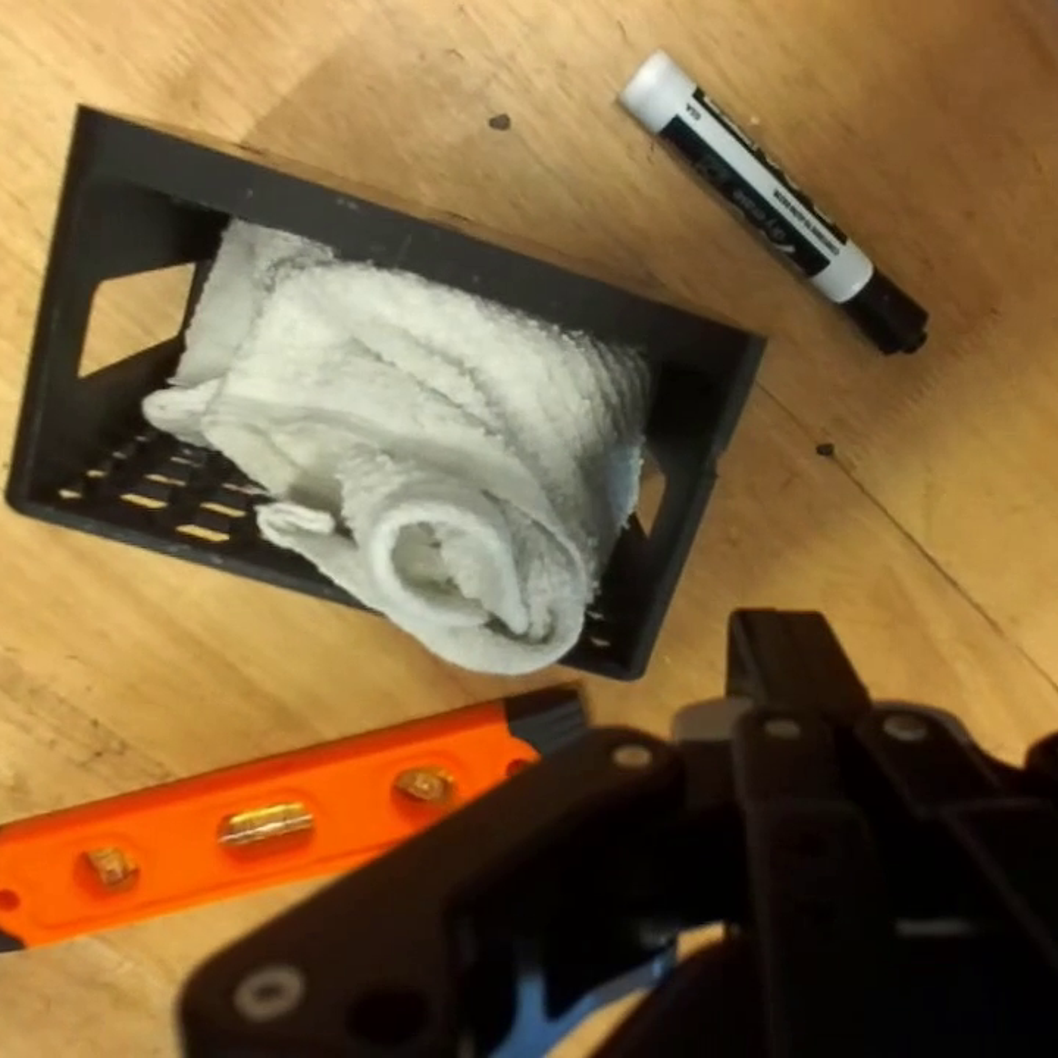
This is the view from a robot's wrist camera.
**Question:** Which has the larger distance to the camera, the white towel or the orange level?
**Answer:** orange level

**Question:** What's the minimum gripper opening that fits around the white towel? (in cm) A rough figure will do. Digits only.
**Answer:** 6

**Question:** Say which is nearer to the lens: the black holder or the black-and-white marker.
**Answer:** black holder

